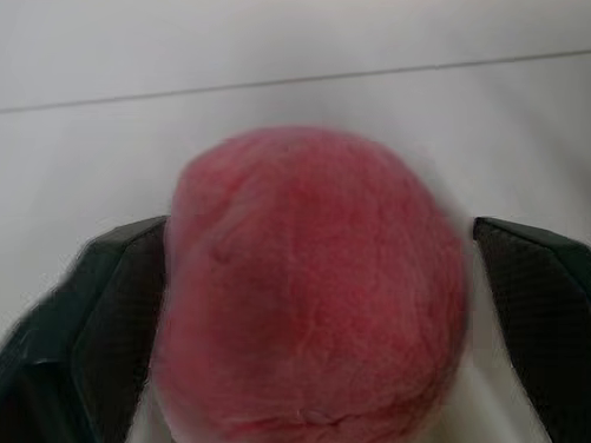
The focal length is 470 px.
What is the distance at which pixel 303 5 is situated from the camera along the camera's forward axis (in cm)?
19.7

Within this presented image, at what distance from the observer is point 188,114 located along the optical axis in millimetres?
157

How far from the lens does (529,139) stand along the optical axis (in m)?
0.15

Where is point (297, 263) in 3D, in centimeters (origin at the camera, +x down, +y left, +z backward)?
(0.6, 0.0, -7.3)

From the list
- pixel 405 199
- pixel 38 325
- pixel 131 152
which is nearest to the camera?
pixel 38 325

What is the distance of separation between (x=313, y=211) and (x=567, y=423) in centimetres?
5.0

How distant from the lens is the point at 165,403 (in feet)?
0.25

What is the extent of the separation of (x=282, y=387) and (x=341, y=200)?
0.03m

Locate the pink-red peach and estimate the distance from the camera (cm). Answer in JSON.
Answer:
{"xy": [314, 298], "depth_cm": 7.1}

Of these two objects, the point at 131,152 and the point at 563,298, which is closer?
the point at 563,298

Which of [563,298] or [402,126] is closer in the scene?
[563,298]

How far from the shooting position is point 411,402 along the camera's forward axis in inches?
2.89

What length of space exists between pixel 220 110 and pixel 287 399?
113 mm

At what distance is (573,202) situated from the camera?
0.14 metres

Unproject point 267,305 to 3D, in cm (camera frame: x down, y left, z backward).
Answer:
(1.3, 0.4, -7.2)

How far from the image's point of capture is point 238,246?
0.08 metres

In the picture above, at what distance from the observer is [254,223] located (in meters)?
0.08

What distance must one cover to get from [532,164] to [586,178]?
0.02 meters
